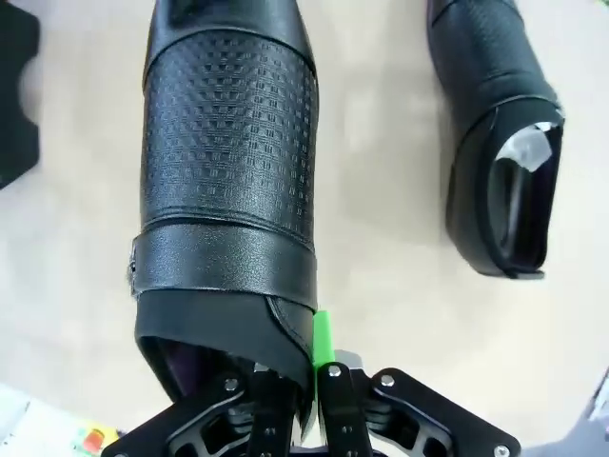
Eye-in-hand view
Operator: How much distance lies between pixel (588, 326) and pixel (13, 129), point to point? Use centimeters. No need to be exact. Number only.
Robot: 67
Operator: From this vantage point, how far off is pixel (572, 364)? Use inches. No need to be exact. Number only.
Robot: 13
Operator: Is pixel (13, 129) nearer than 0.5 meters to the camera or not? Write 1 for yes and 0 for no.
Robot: 1
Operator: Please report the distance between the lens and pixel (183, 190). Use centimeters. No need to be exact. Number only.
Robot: 10
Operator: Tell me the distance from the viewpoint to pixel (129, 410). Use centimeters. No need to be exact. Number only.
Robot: 38
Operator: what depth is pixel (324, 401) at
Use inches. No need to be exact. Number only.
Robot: 4
